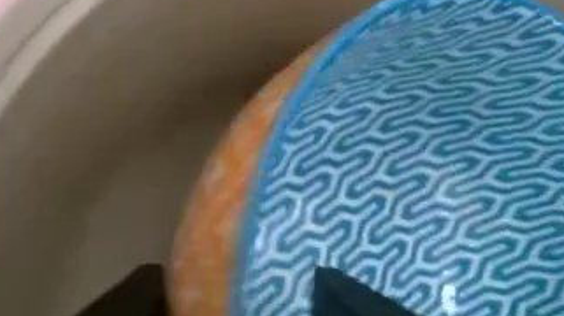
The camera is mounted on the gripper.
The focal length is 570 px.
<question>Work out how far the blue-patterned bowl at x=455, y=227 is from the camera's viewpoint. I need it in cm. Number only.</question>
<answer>13.6</answer>
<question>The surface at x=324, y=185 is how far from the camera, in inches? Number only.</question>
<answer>4.7</answer>
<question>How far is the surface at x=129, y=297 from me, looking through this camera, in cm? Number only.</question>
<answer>8.4</answer>
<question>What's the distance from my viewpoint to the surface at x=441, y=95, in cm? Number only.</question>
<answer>12.9</answer>
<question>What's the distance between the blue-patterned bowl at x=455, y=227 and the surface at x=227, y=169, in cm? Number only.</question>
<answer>6.8</answer>
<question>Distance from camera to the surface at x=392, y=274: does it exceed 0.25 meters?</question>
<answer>no</answer>
